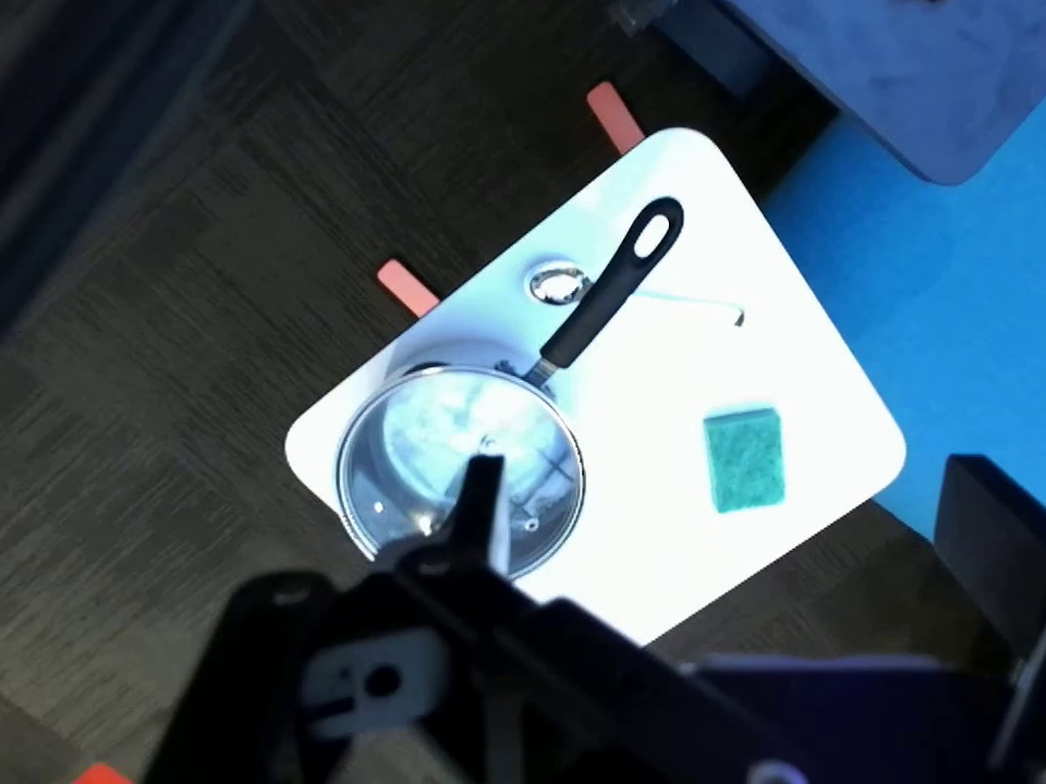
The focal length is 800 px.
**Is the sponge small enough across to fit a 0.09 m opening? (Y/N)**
Y.

